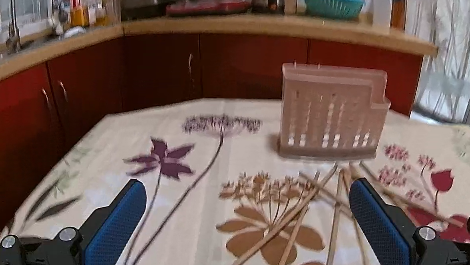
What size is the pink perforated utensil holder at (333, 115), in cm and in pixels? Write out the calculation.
Physical size ≈ 15.9 cm
Edges: (332, 161), (337, 67)
Apparent size = √((337 − 332)² + (161 − 67)²) = 94 px
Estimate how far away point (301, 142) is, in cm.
39.3
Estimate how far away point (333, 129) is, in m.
0.38
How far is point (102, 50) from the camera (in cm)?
77.8
